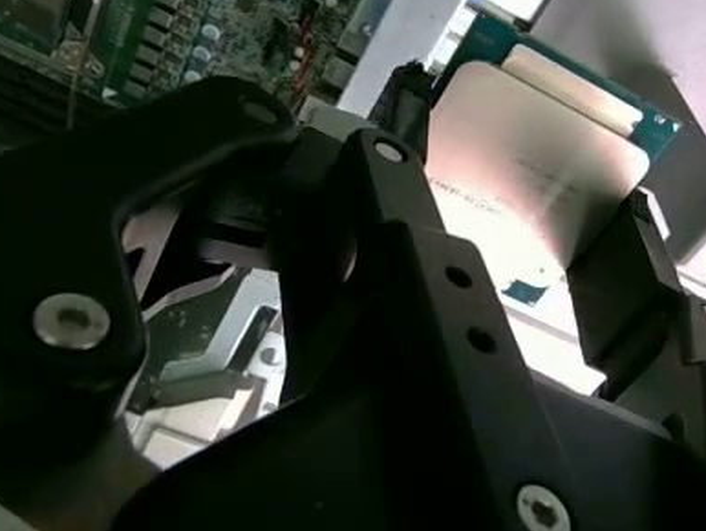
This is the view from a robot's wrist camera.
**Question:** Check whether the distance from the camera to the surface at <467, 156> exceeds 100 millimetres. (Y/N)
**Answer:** Y.

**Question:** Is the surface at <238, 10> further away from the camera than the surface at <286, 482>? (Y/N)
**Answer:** Y.

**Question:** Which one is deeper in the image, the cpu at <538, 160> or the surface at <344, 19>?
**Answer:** surface at <344, 19>

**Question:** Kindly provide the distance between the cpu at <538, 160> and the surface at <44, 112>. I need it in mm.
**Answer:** 308

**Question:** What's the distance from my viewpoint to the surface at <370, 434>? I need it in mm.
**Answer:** 77

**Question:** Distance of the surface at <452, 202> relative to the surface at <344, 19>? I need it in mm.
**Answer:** 211

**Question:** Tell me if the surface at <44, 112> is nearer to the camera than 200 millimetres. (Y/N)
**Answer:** N.

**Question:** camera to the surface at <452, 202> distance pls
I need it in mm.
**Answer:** 148

